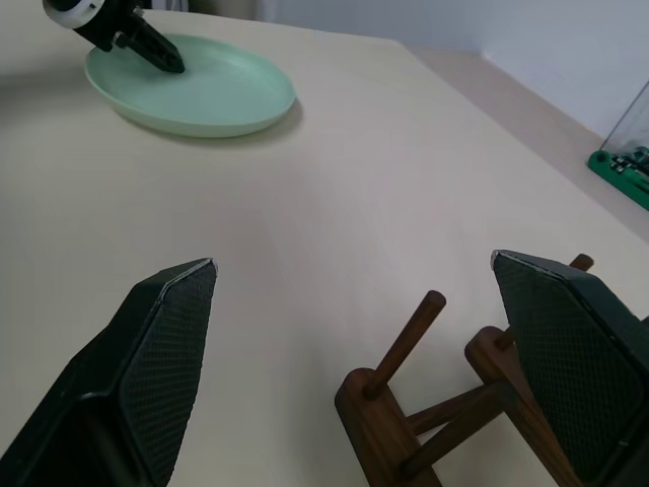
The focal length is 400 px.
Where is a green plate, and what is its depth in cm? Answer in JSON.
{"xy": [215, 85], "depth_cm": 42.2}
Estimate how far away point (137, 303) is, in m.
0.070
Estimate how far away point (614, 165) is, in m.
0.514
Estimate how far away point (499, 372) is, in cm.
23.2
